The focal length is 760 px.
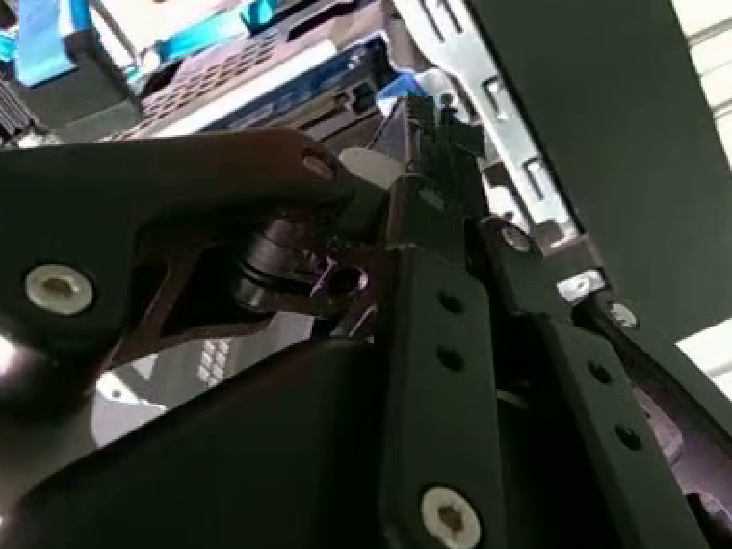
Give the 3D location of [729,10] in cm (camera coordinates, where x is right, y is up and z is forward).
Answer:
(16.1, 11.6, 32.4)

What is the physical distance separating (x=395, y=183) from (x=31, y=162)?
0.057 metres

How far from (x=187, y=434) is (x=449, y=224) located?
6.0cm

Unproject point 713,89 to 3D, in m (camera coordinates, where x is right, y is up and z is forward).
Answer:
(0.163, 0.086, 0.347)

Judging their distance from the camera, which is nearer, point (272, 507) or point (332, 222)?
point (272, 507)

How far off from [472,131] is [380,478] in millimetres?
106

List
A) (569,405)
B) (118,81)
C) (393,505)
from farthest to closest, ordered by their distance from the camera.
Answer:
(118,81) > (569,405) > (393,505)

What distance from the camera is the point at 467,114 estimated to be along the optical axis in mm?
178

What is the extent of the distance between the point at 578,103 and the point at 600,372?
0.082m

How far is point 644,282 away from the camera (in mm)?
188

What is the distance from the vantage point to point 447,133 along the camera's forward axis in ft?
0.497

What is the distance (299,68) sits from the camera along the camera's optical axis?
0.599ft

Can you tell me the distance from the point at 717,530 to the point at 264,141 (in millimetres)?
81

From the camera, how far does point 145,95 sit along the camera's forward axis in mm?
247

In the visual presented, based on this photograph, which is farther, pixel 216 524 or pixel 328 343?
pixel 328 343

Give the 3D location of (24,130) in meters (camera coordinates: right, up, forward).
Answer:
(-0.150, 0.063, 0.330)

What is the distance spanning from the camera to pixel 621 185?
173 millimetres

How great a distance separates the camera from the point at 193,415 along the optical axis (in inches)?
2.87

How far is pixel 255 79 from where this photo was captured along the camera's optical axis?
0.185 meters

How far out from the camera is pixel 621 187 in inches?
6.82

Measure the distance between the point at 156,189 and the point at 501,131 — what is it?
0.325ft

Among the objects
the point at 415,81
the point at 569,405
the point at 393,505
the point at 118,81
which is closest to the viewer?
the point at 393,505

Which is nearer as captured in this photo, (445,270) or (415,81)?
(445,270)
